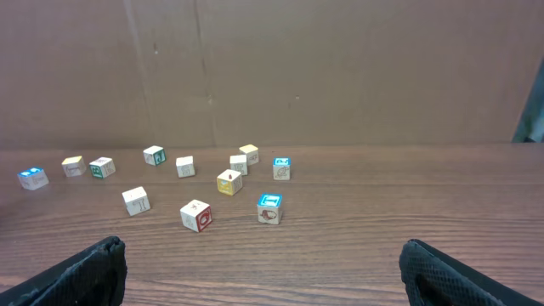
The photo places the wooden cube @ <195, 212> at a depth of 0.377 metres.
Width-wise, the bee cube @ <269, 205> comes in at 0.033 metres.
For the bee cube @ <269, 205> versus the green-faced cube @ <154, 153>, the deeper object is the green-faced cube.
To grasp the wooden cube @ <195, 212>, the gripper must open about 0.046 metres.
